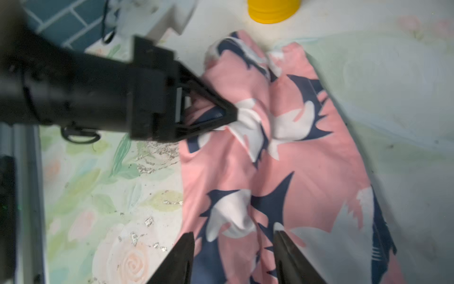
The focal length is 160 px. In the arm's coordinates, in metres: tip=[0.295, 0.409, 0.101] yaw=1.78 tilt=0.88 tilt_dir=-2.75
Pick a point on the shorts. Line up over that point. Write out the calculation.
Shorts: at (307, 172)
Going straight down, the gripper lands at: (241, 230)
Offset right in the image: about 0.068 m
Offset up in the image: about 0.052 m
Image right, in the arm's axes = (cos(yaw), sin(yaw)) = (cos(1.78), sin(1.78)) = (-0.208, 0.978)
Image up, in the arm's axes = (-sin(yaw), cos(yaw)) = (-0.978, -0.208)
Move = offset right * image right + offset up * image up = 0.068 * (-0.208, 0.978) + 0.052 * (-0.978, -0.208) = (-0.065, 0.056) m
Goal = tip + move = (0.295, 0.409) + (-0.065, 0.056) = (0.230, 0.465) m
Length of the move = sqrt((-0.065)^2 + 0.056^2) = 0.086 m
Lined up already (within 0.02 m)? 0.086 >= 0.02, so no
